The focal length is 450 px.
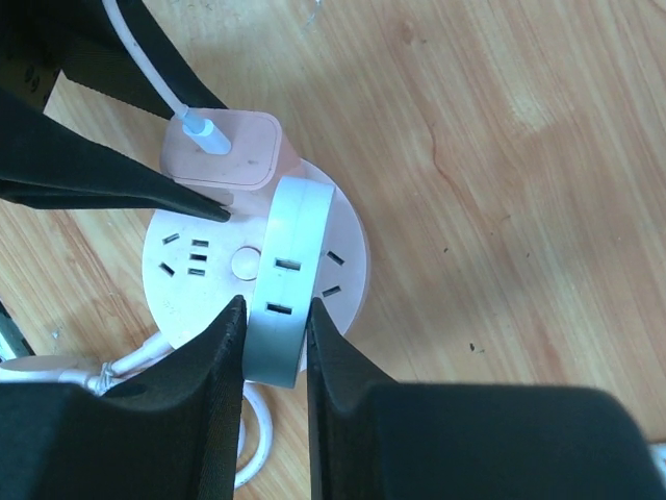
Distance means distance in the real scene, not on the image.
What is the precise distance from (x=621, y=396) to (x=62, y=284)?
0.992 ft

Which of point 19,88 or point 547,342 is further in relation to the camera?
point 547,342

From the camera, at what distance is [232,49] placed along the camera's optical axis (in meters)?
0.21

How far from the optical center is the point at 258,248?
192mm

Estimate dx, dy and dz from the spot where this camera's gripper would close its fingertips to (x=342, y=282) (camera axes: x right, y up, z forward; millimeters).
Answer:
(22, 6, 33)

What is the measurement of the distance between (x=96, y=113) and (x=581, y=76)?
0.23 metres

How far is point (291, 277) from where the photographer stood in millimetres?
124

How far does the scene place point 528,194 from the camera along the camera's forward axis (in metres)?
0.22

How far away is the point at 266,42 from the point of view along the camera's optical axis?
0.676 ft

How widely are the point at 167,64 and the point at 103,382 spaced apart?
18.2 cm

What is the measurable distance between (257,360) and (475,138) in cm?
16.6

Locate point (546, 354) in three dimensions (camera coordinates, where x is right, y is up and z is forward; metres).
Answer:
(0.108, -0.053, 0.236)

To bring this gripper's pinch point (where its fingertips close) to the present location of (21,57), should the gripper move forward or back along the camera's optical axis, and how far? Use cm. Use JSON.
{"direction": "back", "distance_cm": 1.9}

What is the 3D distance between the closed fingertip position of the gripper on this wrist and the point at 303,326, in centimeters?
2.8

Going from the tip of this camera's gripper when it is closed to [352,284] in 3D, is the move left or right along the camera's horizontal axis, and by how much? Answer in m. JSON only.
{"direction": "right", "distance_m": 0.026}

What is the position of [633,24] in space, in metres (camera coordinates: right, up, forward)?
(0.128, 0.096, 0.201)

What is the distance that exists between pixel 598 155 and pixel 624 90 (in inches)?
1.15

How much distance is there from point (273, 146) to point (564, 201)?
0.15m

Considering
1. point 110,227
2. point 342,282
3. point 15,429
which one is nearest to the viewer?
point 15,429

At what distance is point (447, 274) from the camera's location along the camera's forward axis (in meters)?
0.23

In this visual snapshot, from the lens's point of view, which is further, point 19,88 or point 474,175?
point 474,175

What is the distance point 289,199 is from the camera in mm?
125

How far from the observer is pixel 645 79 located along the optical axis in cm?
20.6

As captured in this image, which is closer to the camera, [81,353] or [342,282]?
[342,282]

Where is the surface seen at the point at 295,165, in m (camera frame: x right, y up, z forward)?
(-0.015, 0.032, 0.168)

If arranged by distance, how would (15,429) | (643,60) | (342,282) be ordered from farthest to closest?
(643,60) → (342,282) → (15,429)

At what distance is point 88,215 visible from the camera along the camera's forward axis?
227mm
